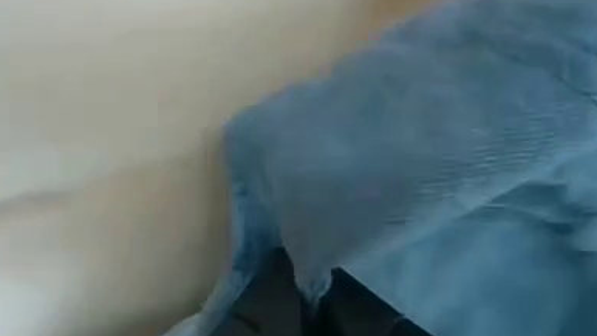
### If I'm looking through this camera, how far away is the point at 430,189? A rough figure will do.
11cm

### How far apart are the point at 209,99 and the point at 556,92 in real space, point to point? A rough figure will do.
8cm

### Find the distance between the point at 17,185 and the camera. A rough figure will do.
12cm

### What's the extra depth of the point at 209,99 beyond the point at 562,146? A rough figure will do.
2cm

